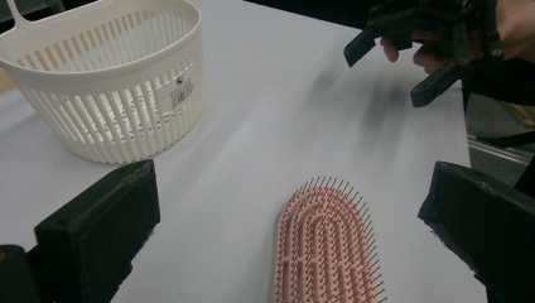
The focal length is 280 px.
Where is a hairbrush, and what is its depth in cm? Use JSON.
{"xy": [328, 244], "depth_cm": 20.8}
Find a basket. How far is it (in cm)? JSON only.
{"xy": [105, 78], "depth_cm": 18.3}
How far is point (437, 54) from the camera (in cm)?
29.2
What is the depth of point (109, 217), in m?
0.07
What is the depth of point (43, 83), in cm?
18.1
